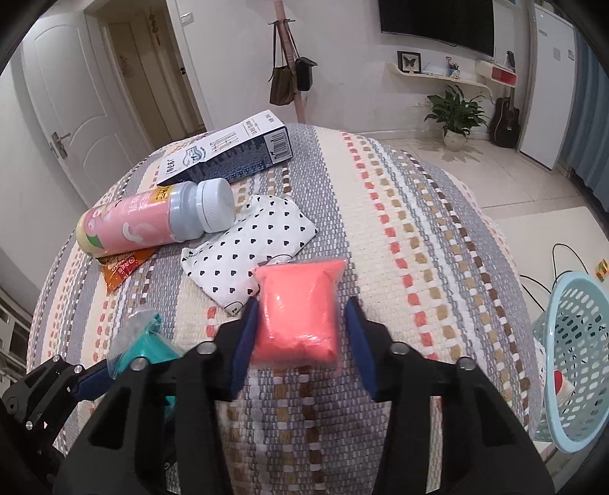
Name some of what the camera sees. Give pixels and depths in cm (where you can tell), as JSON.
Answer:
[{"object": "blue-white carton", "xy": [228, 152], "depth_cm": 19.2}, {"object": "coral clay packet", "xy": [298, 312], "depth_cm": 10.7}, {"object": "heart-print pouch", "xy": [247, 243], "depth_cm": 15.1}, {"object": "pale blue mesh basket", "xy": [574, 361]}]

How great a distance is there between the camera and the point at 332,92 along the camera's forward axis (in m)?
1.392

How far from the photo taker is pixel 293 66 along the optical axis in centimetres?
103.3

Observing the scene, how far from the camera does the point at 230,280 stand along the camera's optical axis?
13.9 centimetres

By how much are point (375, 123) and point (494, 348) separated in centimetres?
185.6

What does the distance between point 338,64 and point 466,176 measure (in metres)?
1.163

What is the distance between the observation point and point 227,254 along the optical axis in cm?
14.7

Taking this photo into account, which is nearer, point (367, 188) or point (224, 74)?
point (367, 188)

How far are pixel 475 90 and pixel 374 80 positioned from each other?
3.155 ft

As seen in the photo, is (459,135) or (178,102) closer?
(459,135)

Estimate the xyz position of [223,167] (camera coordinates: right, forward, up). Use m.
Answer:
(-0.076, 0.200, 0.075)

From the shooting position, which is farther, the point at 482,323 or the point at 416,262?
the point at 416,262

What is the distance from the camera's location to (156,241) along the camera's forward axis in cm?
15.9

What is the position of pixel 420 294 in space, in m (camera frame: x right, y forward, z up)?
(0.068, 0.125, -0.028)

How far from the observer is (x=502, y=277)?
11.7cm

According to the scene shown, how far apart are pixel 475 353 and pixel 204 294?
173mm

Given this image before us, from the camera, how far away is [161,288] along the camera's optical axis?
0.156 m

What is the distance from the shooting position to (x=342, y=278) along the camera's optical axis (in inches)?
5.56
